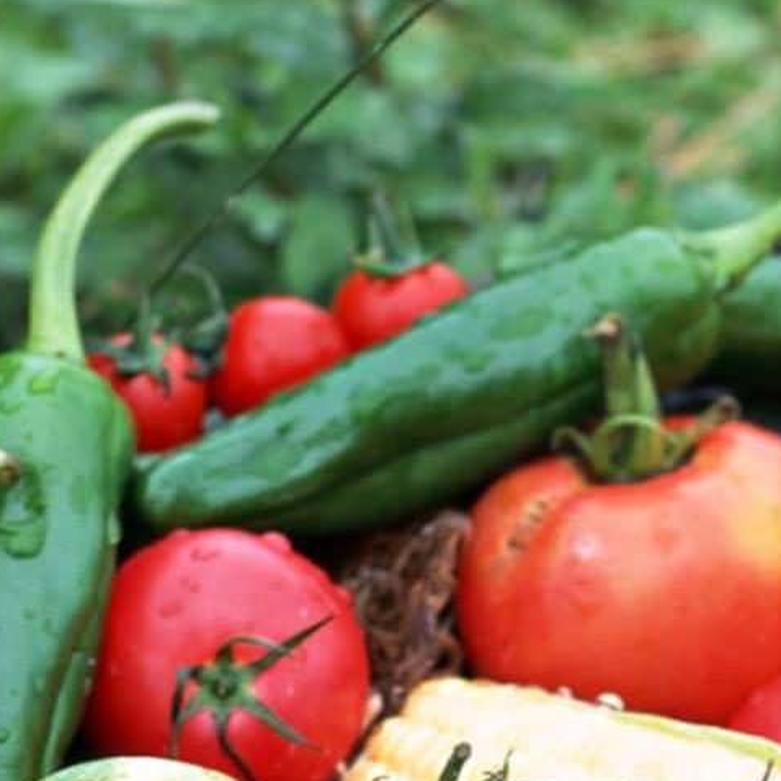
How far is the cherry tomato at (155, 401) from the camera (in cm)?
208.2
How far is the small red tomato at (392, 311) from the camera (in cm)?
217.6
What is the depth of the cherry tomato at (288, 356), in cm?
215.8
